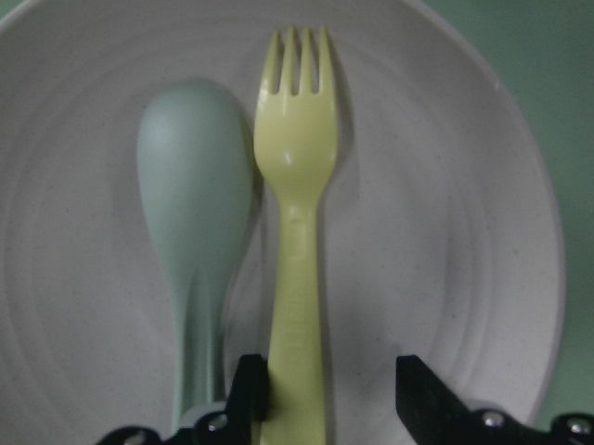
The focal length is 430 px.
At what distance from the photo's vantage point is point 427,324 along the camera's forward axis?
14.9 cm

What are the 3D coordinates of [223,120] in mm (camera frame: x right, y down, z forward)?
(-24, -34, 141)

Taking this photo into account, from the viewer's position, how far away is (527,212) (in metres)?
0.136

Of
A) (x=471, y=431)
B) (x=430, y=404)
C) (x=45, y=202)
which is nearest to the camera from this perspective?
(x=471, y=431)

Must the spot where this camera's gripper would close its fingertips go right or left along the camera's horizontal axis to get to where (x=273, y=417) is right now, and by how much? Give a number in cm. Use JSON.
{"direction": "left", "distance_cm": 2.0}

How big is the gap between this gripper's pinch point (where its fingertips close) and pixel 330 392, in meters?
0.009

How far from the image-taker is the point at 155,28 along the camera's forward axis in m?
0.140

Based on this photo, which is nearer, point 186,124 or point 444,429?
point 444,429

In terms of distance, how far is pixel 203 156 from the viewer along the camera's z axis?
137 mm

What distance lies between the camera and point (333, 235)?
0.494ft

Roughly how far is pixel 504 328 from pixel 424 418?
40mm

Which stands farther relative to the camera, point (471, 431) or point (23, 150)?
point (23, 150)

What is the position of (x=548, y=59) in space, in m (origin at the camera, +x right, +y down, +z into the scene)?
(0.087, -0.057, 0.149)

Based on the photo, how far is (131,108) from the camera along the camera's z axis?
0.149 meters

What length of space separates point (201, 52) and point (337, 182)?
0.064 m

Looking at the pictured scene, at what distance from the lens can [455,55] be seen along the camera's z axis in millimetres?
132

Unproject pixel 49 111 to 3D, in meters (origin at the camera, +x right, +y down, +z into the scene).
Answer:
(-0.083, -0.037, 0.143)

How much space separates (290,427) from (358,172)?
0.087 meters

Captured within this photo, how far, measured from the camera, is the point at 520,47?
0.150m

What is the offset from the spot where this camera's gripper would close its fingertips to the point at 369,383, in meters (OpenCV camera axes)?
(0.013, -0.002, -0.009)

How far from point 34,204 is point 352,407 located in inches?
5.15

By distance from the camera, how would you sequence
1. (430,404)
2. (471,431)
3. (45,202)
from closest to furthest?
(471,431)
(430,404)
(45,202)

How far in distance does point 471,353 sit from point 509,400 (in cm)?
1.7

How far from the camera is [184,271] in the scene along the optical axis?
5.50 inches

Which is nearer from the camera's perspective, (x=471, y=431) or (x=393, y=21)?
(x=471, y=431)
